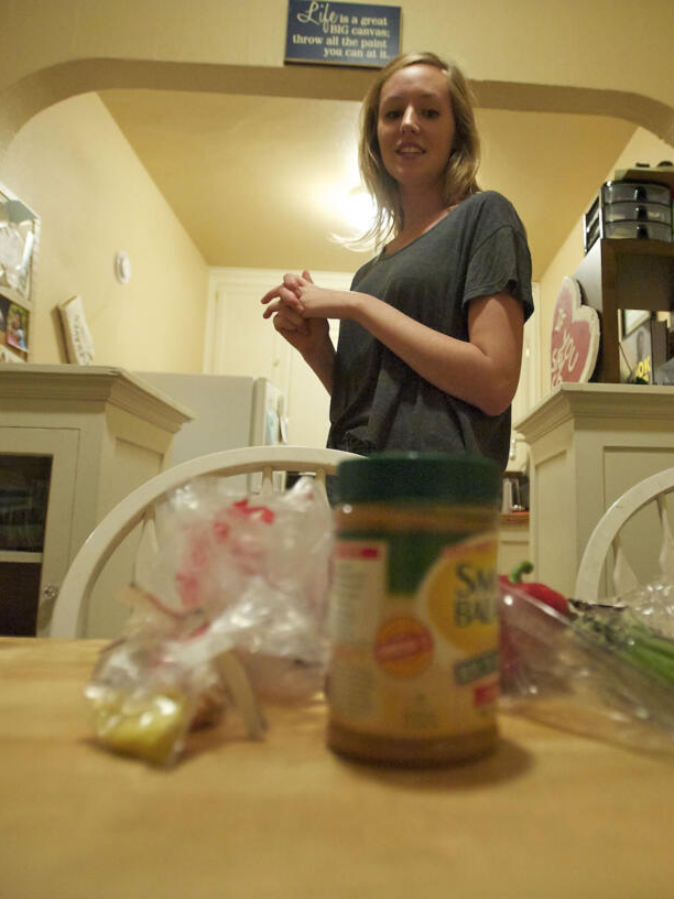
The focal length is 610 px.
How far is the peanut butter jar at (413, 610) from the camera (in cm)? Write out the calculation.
Edge pixels: (415, 455), (413, 767)
Physical size ~ 12.7 cm
Apparent size = sqrt((415 - 413)**2 + (767 - 455)**2) = 312 px
Distance from the camera = focal length * physical size / apparent size = 610 * 12.7 / 312 = 24.8 cm
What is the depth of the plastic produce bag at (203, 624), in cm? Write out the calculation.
Edge pixels: (178, 490), (176, 761)
Physical size ~ 13.8 cm
Apparent size = sqrt((178 - 176)**2 + (761 - 490)**2) = 271 px
Distance from the camera = focal length * physical size / apparent size = 610 * 13.8 / 271 = 31.1 cm
